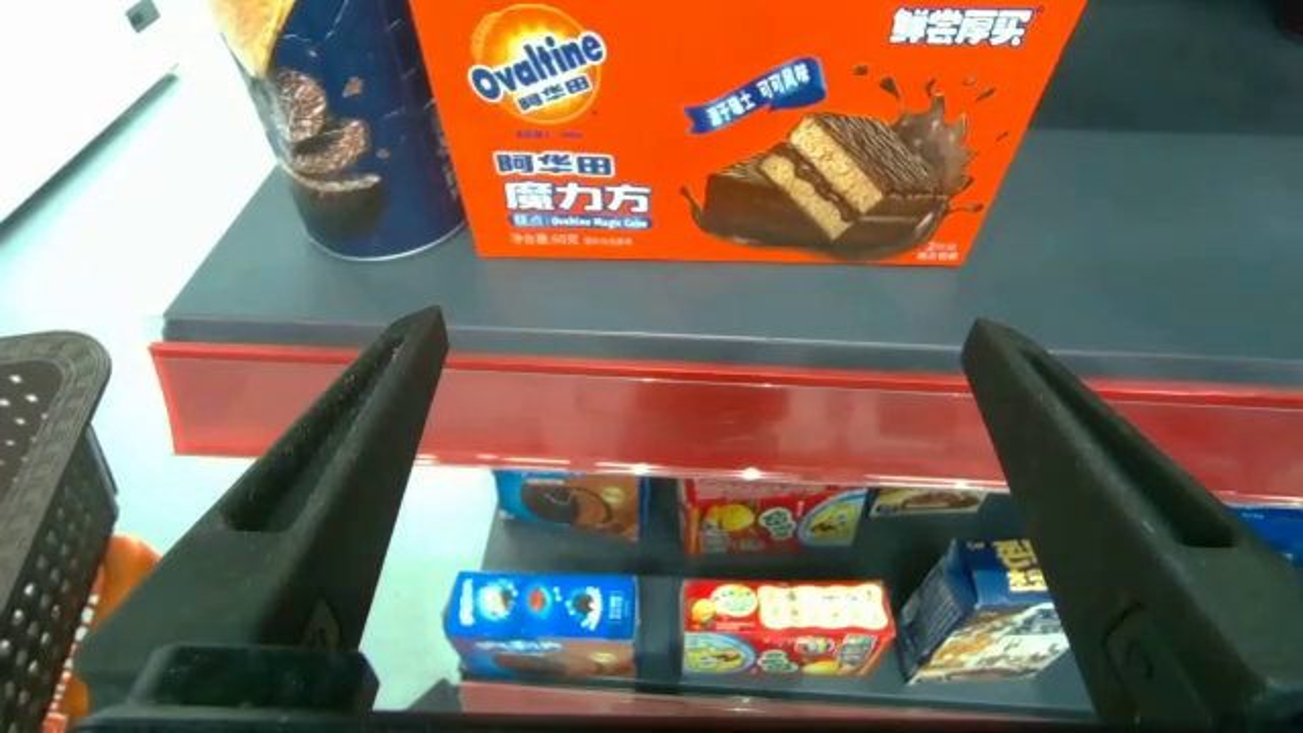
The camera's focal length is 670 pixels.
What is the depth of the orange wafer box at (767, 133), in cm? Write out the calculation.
True size ≈ 17.7 cm
Endpoints: (446, 133), (1023, 133)
Apparent size = 1023 − 446 = 577 px
Distance from the camera = focal length × true size / apparent size = 670 × 17.7 / 577 = 20.6 cm
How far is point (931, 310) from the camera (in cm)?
22.9
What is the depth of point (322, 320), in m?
0.23
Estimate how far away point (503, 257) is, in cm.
24.7
